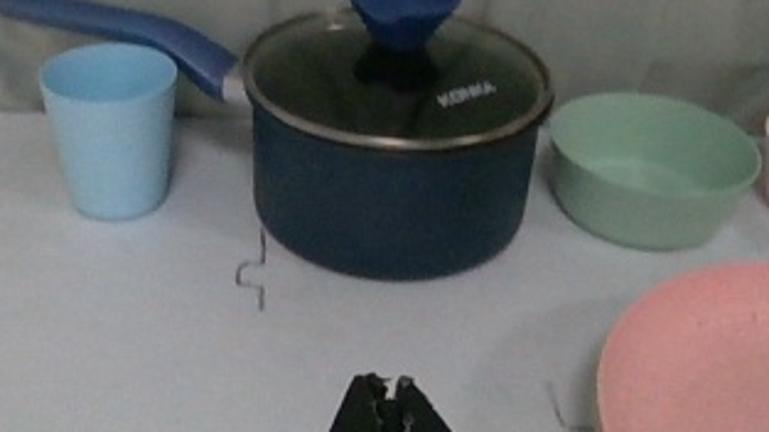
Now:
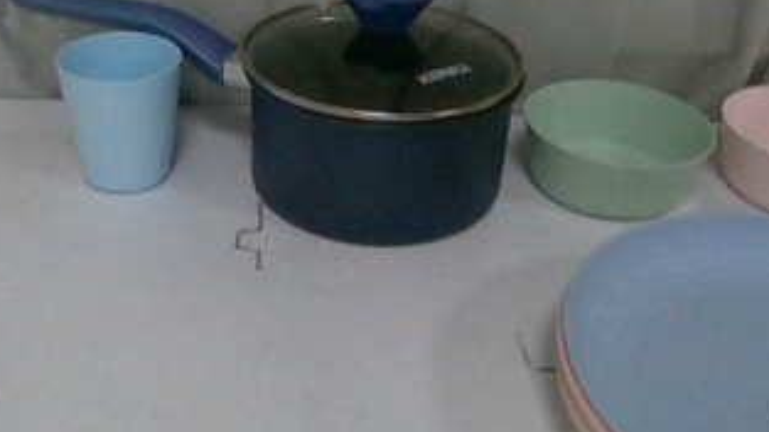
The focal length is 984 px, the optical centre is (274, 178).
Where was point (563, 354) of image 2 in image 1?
[601, 421]
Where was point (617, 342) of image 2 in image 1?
[660, 400]
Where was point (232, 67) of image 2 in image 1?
[232, 83]
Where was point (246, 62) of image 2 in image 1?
[248, 79]
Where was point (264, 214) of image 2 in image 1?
[267, 244]
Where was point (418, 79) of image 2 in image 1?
[437, 101]
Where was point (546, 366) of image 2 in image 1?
[581, 425]
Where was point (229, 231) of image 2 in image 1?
[229, 265]
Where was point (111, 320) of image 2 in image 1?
[98, 370]
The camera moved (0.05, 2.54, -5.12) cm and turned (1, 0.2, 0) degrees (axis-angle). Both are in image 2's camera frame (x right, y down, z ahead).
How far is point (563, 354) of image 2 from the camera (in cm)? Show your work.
Match in image 1: (601, 421)
Lens distortion: small
Without the rotation = (601, 421) rotated by (-1, -0.2, 0) degrees = (599, 439)
Shift in y = 439 - 354 = 85 px
Pixels from centre = 439 - 178 = 261 px
Depth = (focal length × move down - pixels from centre × move ahead) / shift = (984 × 2.54 - 261 × (-5.12)) / 85 = (2499.36 - (-1336.32)) / 85 = 3835.68 / 85 = 45.1 cm
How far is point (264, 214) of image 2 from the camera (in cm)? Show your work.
Match in image 1: (267, 244)
Lens distortion: small
Without the rotation = (267, 244) rotated by (-1, -0.2, 0) degrees = (264, 261)
Shift in y = 261 - 214 = 47 px
Pixels from centre = 261 - 178 = 83 px
Depth = (focal length × move down - pixels from centre × move ahead) / shift = (984 × 2.54 - 83 × (-5.12)) / 47 = (2499.36 - (-424.96)) / 47 = 2924.32 / 47 = 62.2 cm
